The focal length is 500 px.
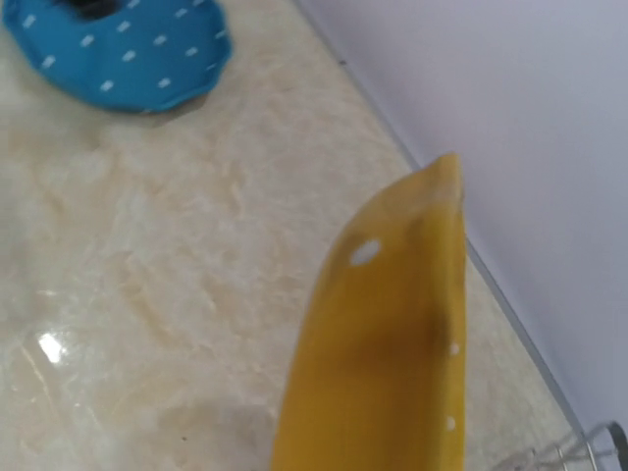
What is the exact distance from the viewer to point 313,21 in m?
0.567

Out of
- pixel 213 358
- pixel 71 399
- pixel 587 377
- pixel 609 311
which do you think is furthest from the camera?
pixel 587 377

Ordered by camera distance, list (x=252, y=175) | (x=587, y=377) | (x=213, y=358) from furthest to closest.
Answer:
1. (x=587, y=377)
2. (x=252, y=175)
3. (x=213, y=358)

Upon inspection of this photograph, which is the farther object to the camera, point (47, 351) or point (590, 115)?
point (590, 115)

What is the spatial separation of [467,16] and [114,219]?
37.4 centimetres

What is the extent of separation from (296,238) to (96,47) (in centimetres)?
22.5

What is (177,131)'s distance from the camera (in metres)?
0.391

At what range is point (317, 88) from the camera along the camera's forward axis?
0.500 meters

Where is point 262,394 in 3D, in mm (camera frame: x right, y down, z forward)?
(-33, 113, 345)

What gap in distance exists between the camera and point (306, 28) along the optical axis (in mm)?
531

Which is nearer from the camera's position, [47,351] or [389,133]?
[47,351]

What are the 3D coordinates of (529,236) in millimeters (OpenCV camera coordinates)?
(239, 1, 517)

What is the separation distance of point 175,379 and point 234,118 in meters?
0.227

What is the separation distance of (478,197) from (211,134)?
0.303 m

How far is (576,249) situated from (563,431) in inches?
8.32

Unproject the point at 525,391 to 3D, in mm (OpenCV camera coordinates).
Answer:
(233, 167, 500)

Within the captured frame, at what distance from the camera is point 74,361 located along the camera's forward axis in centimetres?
28.6

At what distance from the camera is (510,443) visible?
1.510 feet

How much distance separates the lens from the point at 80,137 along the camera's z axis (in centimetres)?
34.4

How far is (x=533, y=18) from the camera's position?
0.413 m

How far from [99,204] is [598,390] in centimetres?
56.8

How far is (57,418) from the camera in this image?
0.878 ft

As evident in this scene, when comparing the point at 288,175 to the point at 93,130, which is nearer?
the point at 93,130
